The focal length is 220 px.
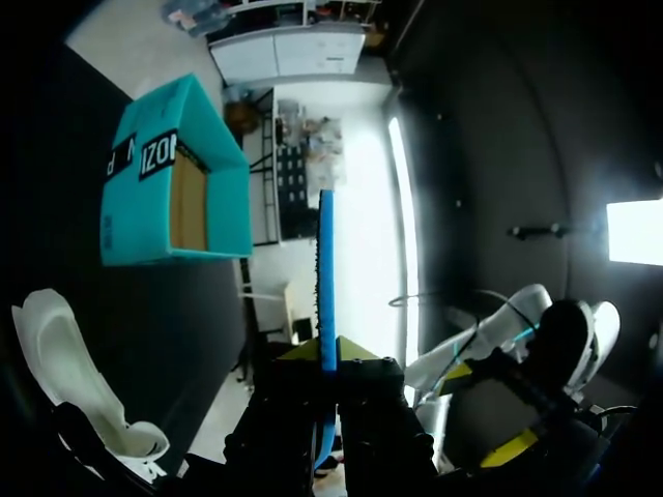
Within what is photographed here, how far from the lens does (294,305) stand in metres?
3.092

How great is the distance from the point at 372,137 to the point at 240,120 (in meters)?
2.068

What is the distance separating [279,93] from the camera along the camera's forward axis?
2544mm

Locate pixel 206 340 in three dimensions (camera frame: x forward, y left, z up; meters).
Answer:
(0.500, 0.350, -0.236)

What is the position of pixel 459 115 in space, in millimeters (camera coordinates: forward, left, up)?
(2279, -1809, 2003)

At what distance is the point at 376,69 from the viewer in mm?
2469

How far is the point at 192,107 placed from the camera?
27.2 cm

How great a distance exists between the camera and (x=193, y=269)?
49.3 cm

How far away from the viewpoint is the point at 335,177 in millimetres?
3062

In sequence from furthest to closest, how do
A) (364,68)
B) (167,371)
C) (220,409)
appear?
1. (364,68)
2. (220,409)
3. (167,371)

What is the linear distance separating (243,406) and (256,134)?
153.15 inches

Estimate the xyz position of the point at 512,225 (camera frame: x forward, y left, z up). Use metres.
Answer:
(1.841, -2.014, 0.334)

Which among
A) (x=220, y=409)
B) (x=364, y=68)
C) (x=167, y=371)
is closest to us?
(x=167, y=371)

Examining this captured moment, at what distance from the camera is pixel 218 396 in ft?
5.103

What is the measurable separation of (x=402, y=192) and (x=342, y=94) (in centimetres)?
183.2

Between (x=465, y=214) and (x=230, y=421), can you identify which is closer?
(x=230, y=421)

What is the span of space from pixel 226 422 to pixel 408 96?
503.6 cm

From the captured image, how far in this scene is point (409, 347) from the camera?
10.236 ft

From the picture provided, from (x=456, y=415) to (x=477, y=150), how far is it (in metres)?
4.205

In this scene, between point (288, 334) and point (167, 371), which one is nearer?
point (167, 371)

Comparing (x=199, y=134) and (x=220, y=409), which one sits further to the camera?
(x=220, y=409)

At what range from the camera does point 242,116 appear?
2.436 metres

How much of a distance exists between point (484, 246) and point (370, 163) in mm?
2076
